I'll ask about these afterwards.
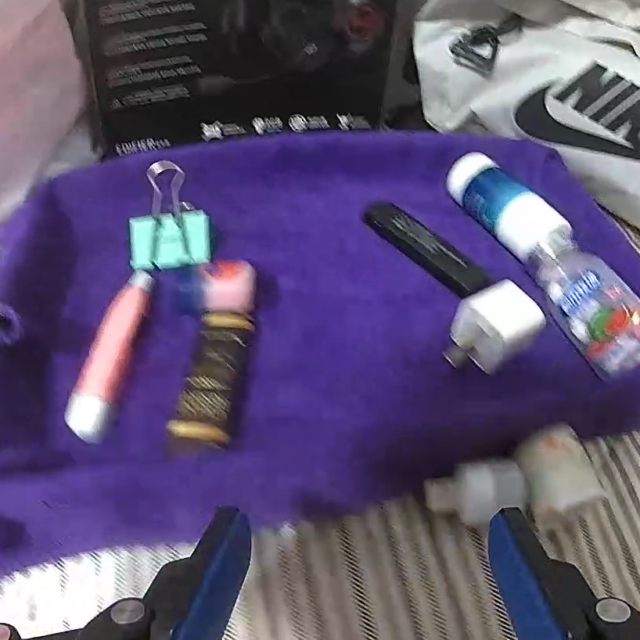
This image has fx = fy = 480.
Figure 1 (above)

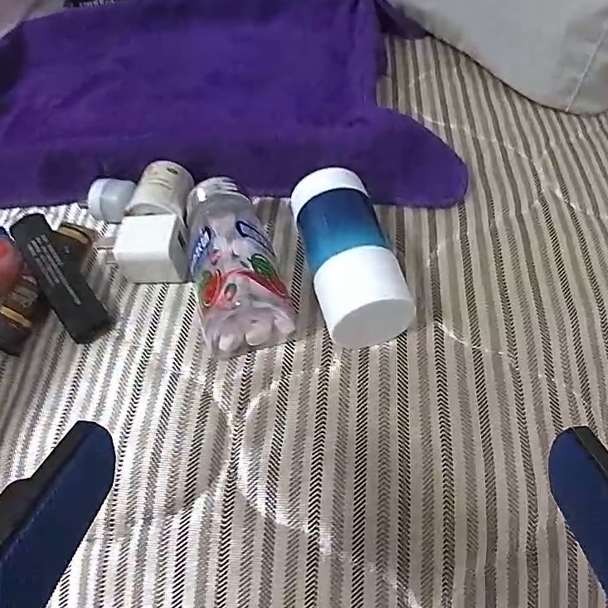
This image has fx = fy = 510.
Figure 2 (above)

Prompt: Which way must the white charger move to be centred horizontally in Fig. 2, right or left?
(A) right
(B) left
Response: A

